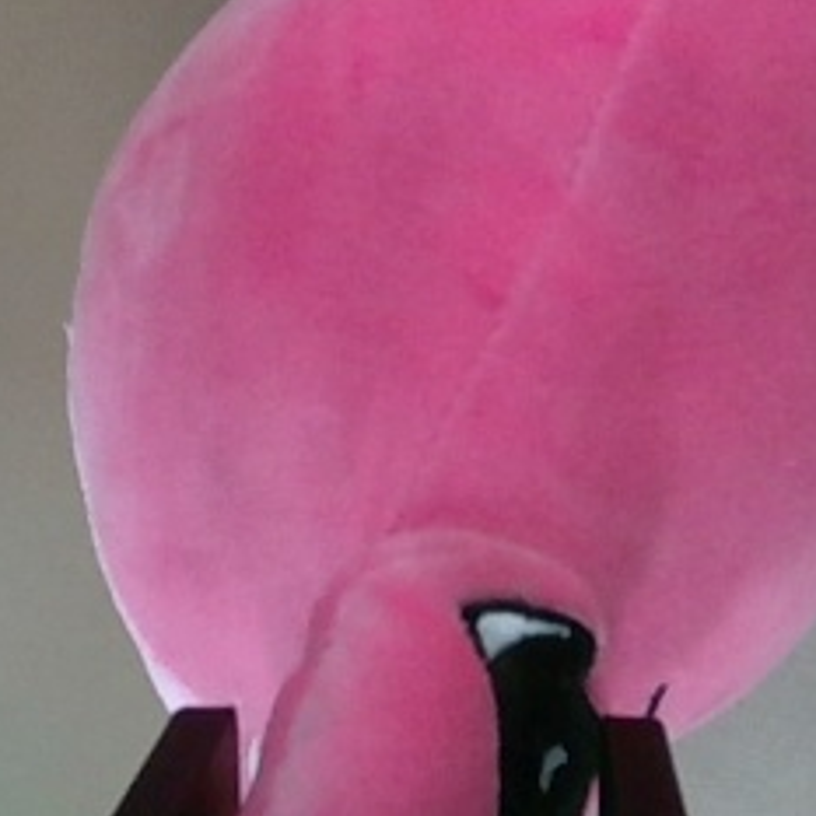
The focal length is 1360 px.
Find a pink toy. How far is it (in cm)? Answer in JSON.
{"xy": [530, 257], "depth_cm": 16.6}
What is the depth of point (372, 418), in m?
0.166
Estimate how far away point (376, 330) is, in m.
0.169
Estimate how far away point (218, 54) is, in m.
0.198
